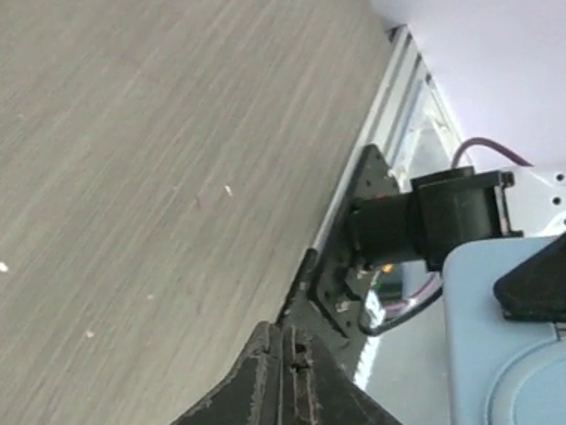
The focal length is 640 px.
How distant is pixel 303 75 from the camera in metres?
0.58

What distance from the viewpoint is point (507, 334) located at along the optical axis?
0.18 metres

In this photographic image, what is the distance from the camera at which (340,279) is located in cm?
56.0

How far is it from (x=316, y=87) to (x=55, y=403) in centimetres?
37.4

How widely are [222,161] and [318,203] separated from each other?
123mm

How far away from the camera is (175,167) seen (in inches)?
17.15

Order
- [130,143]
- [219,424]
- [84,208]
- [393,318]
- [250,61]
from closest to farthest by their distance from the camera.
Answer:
[219,424] < [84,208] < [130,143] < [250,61] < [393,318]

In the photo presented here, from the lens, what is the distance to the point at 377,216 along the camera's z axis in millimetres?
572

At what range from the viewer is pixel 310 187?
0.56 meters

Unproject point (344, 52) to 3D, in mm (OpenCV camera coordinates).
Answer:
(63, -159, 655)

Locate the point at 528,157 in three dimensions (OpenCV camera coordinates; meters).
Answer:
(0.325, -0.072, 0.848)

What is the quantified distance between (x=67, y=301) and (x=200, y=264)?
10.8 centimetres

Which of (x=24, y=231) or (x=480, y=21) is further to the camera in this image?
(x=480, y=21)

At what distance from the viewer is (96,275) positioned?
0.37 m

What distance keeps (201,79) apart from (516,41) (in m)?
0.44

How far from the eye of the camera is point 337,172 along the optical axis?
607 millimetres

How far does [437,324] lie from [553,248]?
55.3cm

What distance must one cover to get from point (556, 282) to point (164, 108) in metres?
0.31

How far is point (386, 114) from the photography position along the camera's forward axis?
70.1cm

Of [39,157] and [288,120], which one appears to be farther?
[288,120]

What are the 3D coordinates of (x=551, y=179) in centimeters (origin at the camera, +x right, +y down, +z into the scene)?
(20.6, -2.5, 48.8)

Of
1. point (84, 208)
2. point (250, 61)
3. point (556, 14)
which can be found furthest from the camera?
point (556, 14)

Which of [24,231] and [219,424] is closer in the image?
[219,424]
